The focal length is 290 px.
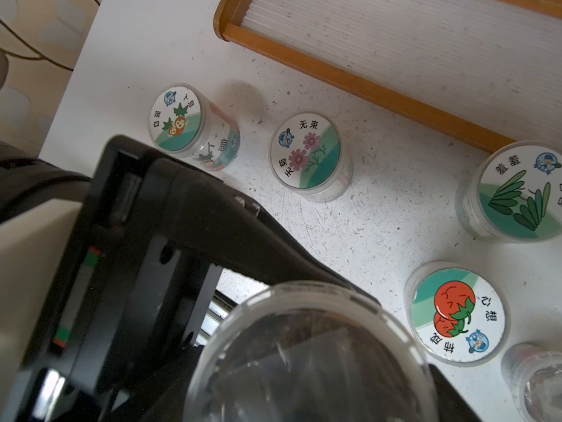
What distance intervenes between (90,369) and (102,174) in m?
0.057

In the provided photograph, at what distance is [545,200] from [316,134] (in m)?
0.212

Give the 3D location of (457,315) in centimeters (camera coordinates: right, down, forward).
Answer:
(15.7, 8.6, 23.7)

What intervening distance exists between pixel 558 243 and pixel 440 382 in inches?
13.44

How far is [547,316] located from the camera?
280 mm

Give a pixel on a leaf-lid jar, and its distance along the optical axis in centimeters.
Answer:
[528,192], 23.0 centimeters

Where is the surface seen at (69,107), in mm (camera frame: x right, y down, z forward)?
(-385, -176, 571)

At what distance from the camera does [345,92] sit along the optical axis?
1.279ft

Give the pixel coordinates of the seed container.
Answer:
(310, 385)

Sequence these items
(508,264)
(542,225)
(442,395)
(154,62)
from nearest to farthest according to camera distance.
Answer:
1. (442,395)
2. (542,225)
3. (508,264)
4. (154,62)

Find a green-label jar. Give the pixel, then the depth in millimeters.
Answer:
[181,120], 370 millimeters

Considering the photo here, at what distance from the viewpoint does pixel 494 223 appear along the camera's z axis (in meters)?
0.237

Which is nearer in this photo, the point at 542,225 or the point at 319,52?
the point at 542,225

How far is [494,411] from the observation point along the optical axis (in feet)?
0.943

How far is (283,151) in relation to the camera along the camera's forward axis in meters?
0.315

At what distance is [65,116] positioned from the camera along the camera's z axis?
572mm

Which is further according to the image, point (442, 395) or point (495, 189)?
point (495, 189)

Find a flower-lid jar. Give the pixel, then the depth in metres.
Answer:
(307,154), 0.305 metres

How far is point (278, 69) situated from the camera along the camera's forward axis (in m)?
0.432

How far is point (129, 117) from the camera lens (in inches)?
20.34

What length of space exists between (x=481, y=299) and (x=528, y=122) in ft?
0.690
